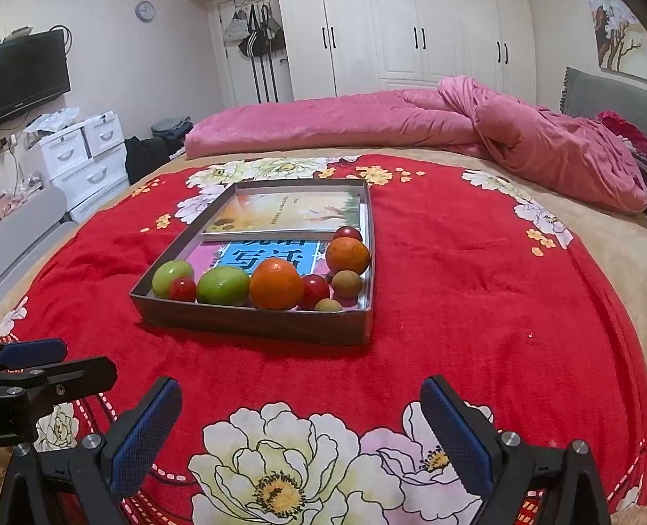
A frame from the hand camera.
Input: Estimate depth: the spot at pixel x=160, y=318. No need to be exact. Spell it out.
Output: Two hundred thirty-eight millimetres.
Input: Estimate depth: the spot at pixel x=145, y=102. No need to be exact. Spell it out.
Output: One thousand seven hundred ninety-one millimetres.
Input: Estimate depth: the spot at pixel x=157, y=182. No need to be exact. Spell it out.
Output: Six hundred fifteen millimetres.
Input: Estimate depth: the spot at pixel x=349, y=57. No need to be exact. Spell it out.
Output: Two thousand one hundred thirty-five millimetres.
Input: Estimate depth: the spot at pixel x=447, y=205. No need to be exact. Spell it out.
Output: Three hundred ninety-four millimetres.
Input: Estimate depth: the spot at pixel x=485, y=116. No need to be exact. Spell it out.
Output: Five hundred fifty-four millimetres.
